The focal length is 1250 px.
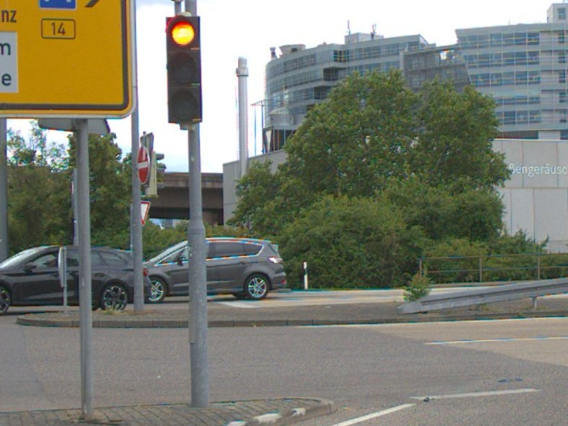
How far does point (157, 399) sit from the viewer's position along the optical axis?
12980 mm

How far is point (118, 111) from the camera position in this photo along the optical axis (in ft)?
34.0

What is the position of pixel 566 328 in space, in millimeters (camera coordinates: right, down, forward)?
(5046, 1971, 22108)

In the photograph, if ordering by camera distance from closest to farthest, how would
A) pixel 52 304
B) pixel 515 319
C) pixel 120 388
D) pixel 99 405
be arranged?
1. pixel 99 405
2. pixel 120 388
3. pixel 515 319
4. pixel 52 304

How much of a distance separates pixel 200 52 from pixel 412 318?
46.3 ft

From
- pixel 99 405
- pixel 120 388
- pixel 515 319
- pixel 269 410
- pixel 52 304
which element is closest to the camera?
pixel 269 410

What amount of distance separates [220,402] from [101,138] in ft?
153

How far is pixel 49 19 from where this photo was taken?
10229 millimetres

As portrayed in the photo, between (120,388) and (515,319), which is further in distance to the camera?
(515,319)

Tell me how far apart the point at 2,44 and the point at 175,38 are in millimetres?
1545

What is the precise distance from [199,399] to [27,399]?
5.72 ft

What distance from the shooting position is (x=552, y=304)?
27.1 meters

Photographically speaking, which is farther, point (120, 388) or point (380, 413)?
point (120, 388)

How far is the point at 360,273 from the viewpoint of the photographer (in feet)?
168

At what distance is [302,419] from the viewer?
1098 cm

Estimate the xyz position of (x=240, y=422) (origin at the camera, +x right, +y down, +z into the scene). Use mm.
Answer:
(-338, 1576, 9832)

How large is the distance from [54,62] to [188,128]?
1.31 metres

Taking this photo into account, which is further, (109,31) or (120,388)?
(120,388)

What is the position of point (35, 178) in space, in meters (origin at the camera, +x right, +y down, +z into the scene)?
(-12.61, -1.63, 64.38)

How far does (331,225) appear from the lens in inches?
1999

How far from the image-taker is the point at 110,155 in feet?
186

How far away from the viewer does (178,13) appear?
10809mm

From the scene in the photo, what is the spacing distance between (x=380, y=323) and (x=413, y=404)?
11.6m
